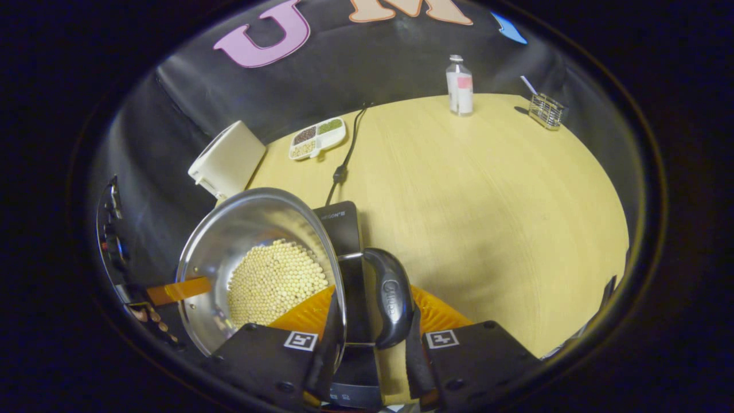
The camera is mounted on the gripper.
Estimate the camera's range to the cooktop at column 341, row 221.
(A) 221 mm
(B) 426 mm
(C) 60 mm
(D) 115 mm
A

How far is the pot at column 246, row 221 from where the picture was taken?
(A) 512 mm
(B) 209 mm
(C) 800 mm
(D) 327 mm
B

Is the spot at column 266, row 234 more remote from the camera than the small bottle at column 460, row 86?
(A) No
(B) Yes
A

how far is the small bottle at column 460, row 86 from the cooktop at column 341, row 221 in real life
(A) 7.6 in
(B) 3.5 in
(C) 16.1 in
C

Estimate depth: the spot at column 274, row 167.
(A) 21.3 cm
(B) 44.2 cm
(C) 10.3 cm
B

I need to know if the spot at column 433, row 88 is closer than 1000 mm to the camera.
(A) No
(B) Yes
B

